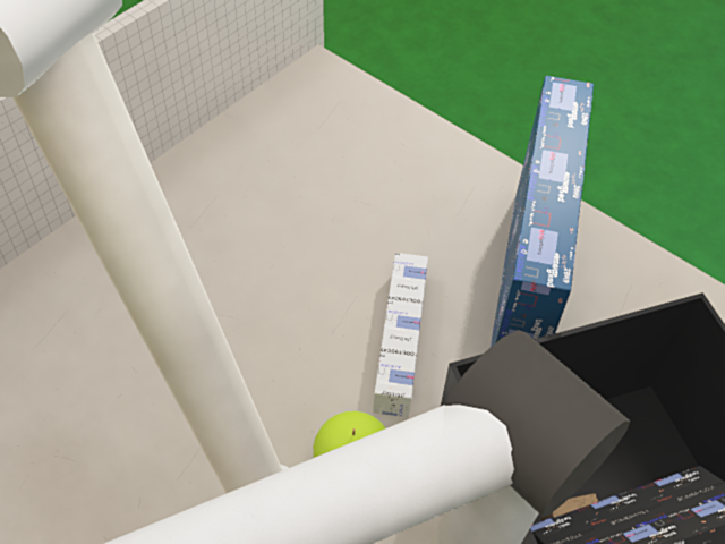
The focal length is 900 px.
Estimate the distance from the camera to the box at pixel (546,214). Tell me briefly.
The box at pixel (546,214) is at a depth of 87.0cm.

How far away does the point at (684,442) sit from the point where this was shot? Tell me briefly.
The depth of the point at (684,442) is 94.4cm.

Which one is deeper in the image, the point at (636,525) or the point at (37,152)? Use a full sentence.
Comparing the point at (37,152) with the point at (636,525), the object at greater depth is the point at (37,152).

Please tell me whether the point at (262,530) or the point at (459,9) is farther from the camera. Use a full sentence.
In this photo, of the point at (262,530) and the point at (459,9), the more distant one is the point at (459,9).

Give the depth of the point at (15,23) relative to the camera. Use a full sentence.
From where the picture was taken, the point at (15,23) is about 36.4cm away.

Estimate how far the box at pixel (546,214) lies from the point at (262,530) in the physical scene. Use a full sentence.
The estimated distance from the box at pixel (546,214) to the point at (262,530) is 55.8cm.

Distance of the point at (276,129) from the lens? Use a full sentence.
The estimated depth of the point at (276,129) from the camera is 121.0cm.

How far off is the point at (684,442) from the point at (276,129)? Use a full sentence.
The distance separating the point at (276,129) and the point at (684,442) is roughly 64.2cm.

